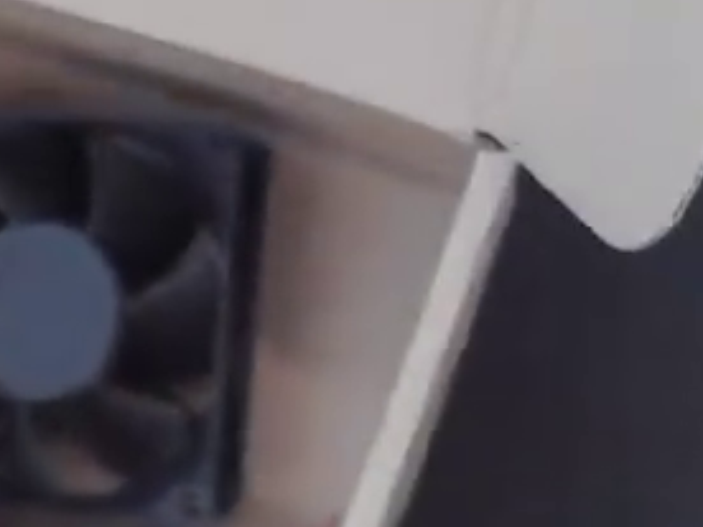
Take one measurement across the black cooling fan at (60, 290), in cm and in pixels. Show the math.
True span ≈ 9.3 cm
Endpoints: (48, 506), (71, 120)
Apparent span = √((71 − 48)² + (506 − 120)²) = 387 px
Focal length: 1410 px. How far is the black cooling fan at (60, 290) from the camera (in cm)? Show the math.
Depth = focal length × true span / apparent span = 1410 × 9.3 / 387 = 33.9 cm
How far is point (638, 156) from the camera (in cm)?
18.2
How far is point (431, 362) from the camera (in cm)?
24.6
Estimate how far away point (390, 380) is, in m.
0.339
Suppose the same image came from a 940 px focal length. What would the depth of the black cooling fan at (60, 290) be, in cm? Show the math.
Depth = focal length × true span / apparent span = 940 × 9.3 / 387 = 22.6 cm
